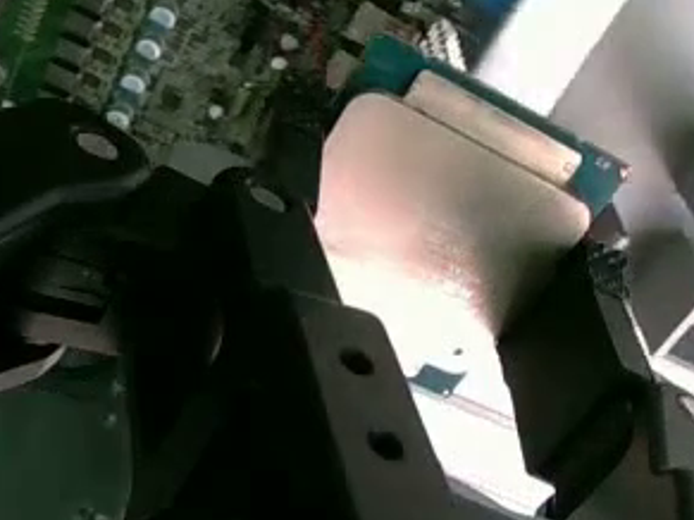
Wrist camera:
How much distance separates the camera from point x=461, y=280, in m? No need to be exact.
About 0.15 m
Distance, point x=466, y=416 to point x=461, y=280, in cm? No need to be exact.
About 30 cm
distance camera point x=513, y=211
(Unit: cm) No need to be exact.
About 14 cm
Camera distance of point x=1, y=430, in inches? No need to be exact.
About 11 in
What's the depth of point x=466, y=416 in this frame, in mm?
About 434 mm
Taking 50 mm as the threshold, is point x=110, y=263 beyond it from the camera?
Yes
